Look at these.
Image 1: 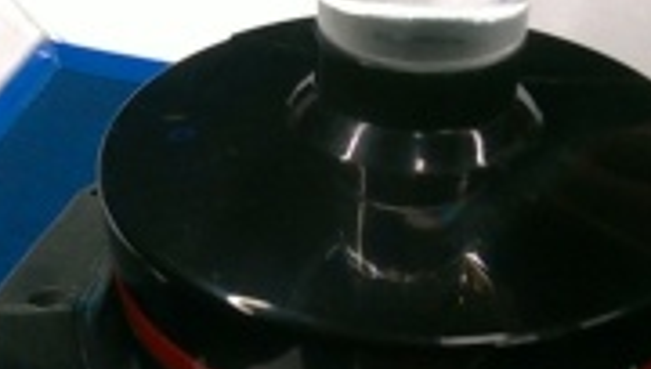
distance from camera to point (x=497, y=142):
8 cm
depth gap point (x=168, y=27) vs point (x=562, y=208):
20 cm
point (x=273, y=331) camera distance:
6 cm
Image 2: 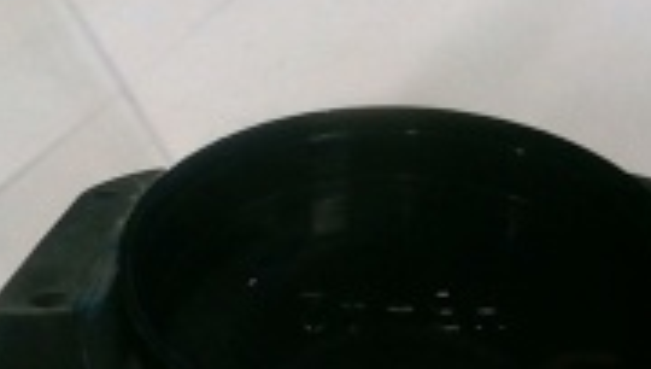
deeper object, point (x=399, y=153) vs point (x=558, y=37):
Point (x=558, y=37)
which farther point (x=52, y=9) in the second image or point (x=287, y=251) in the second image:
Point (x=52, y=9) in the second image
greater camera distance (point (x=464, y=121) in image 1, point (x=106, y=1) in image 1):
Point (x=106, y=1) in image 1
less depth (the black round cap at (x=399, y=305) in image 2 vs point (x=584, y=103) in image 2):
The black round cap at (x=399, y=305) in image 2
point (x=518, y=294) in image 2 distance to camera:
10 cm
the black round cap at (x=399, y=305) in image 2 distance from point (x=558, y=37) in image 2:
27 cm
